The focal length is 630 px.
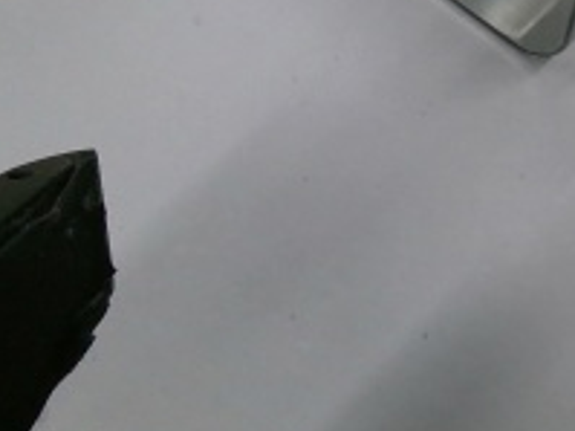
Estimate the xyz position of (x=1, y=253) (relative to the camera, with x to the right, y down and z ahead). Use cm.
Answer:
(-3.0, 0.4, 7.2)

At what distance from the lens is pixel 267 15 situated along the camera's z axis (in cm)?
19.5

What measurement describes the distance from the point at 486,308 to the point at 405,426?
1.35 inches

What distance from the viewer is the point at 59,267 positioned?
0.081m

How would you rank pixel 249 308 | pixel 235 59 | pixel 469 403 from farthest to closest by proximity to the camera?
pixel 235 59, pixel 249 308, pixel 469 403

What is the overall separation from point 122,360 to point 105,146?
0.063 meters

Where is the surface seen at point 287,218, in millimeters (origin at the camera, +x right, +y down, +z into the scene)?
(1, 1, 173)

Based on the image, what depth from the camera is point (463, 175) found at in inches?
6.47

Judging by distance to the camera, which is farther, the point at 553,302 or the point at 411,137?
the point at 411,137

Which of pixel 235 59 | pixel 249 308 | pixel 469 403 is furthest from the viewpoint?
pixel 235 59

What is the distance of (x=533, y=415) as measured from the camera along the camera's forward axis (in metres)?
0.143

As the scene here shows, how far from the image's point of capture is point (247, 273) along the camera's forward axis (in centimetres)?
17.1

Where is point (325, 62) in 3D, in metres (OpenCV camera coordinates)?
(0.011, -0.046, 0.185)

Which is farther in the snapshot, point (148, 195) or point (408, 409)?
point (148, 195)

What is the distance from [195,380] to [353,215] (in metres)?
0.058

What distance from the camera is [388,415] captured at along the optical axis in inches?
5.95

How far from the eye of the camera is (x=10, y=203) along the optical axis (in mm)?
77

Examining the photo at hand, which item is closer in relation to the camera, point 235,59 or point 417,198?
point 417,198

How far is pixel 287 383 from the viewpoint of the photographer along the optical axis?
0.159m

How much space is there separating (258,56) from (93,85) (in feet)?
0.173

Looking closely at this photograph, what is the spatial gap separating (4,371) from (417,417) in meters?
0.103

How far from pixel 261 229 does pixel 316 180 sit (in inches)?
0.79

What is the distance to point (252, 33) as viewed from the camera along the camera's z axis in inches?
7.67
